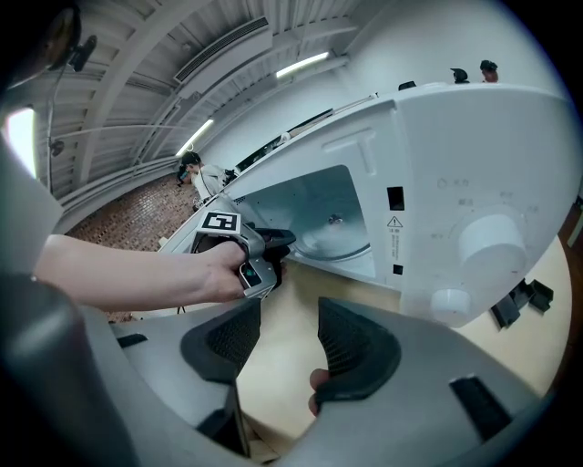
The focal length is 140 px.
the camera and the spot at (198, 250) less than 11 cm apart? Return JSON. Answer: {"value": false}
